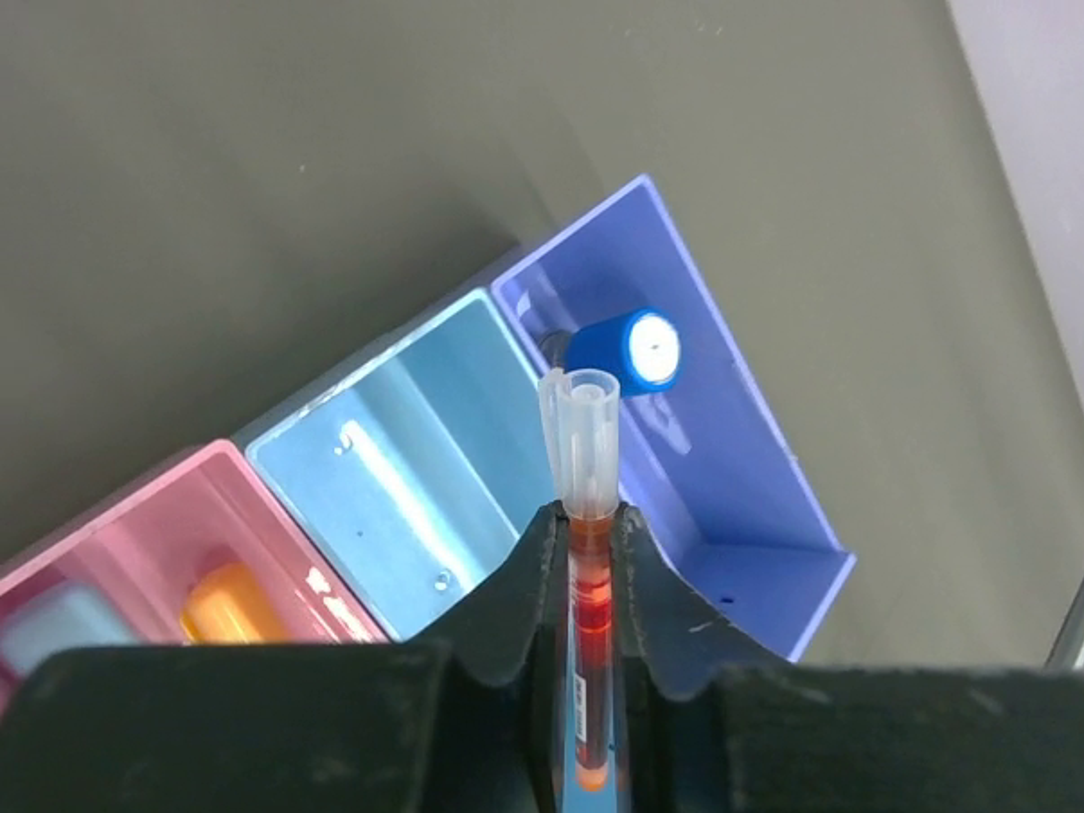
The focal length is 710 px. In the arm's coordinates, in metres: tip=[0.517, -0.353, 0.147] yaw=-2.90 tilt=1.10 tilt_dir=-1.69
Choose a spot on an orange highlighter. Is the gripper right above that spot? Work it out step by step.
Orange highlighter: pixel (229, 610)
Going straight down, the gripper lands at: (405, 520)
Error right in the picture ≈ -0.057 m
Error up in the picture ≈ -0.024 m
Picture right, in the arm's axes = (cos(yaw), sin(yaw)) = (cos(-2.90), sin(-2.90)) = (-0.971, -0.239)
Picture up, in the arm's axes = (-sin(yaw), cos(yaw)) = (0.239, -0.971)
Move = error right × picture right + error up × picture up = -0.057 × (-0.971, -0.239) + (-0.024) × (0.239, -0.971) = (0.050, 0.037) m
Target = tip + move = (0.517, -0.353) + (0.050, 0.037) = (0.567, -0.316) m
Length of the move = √(0.050² + 0.037²) = 0.062 m
Lined up (within 0.02 m)? 0.062 ≥ 0.02, so no
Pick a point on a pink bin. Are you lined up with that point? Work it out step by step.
Pink bin: pixel (198, 517)
Going straight down, the gripper lands at: (405, 520)
Error right in the picture ≈ -0.065 m
Error up in the picture ≈ 0.001 m
Picture right, in the arm's axes = (cos(yaw), sin(yaw)) = (cos(-2.90), sin(-2.90)) = (-0.971, -0.239)
Picture up, in the arm's axes = (-sin(yaw), cos(yaw)) = (0.239, -0.971)
Move = error right × picture right + error up × picture up = -0.065 × (-0.971, -0.239) + 0.001 × (0.239, -0.971) = (0.063, 0.015) m
Target = tip + move = (0.517, -0.353) + (0.063, 0.015) = (0.580, -0.338) m
Length of the move = √(0.063² + 0.015²) = 0.065 m
Lined up (within 0.02 m)? 0.065 ≥ 0.02, so no
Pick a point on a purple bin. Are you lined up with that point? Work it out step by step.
Purple bin: pixel (709, 468)
Going straight down, the gripper lands at: (405, 520)
Error right in the picture ≈ 0.119 m
Error up in the picture ≈ 0.021 m
Picture right, in the arm's axes = (cos(yaw), sin(yaw)) = (cos(-2.90), sin(-2.90)) = (-0.971, -0.239)
Picture up, in the arm's axes = (-sin(yaw), cos(yaw)) = (0.239, -0.971)
Move = error right × picture right + error up × picture up = 0.119 × (-0.971, -0.239) + 0.021 × (0.239, -0.971) = (-0.111, -0.049) m
Target = tip + move = (0.517, -0.353) + (-0.111, -0.049) = (0.406, -0.402) m
Length of the move = √((-0.111)² + (-0.049)²) = 0.121 m
Lined up (within 0.02 m)? 0.121 ≥ 0.02, so no
